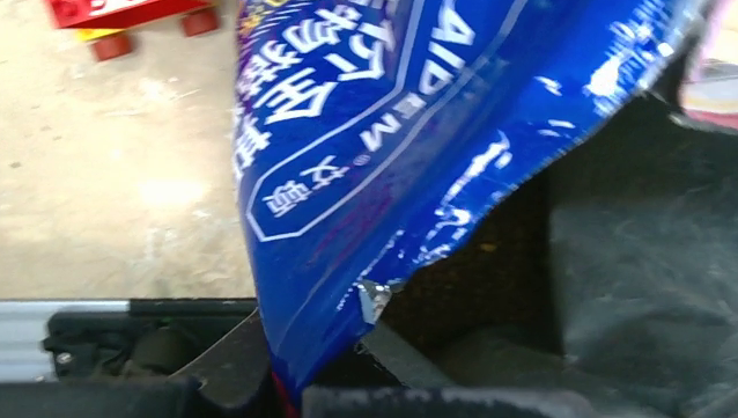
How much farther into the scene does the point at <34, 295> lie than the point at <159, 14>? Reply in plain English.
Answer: I'd say 105 millimeters.
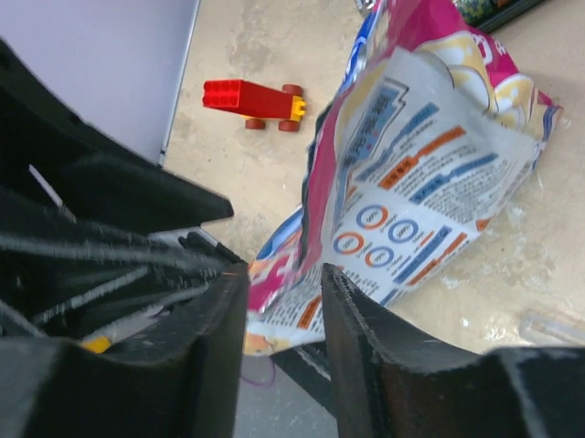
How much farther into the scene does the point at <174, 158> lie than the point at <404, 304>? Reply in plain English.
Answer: I'd say 259 millimeters.
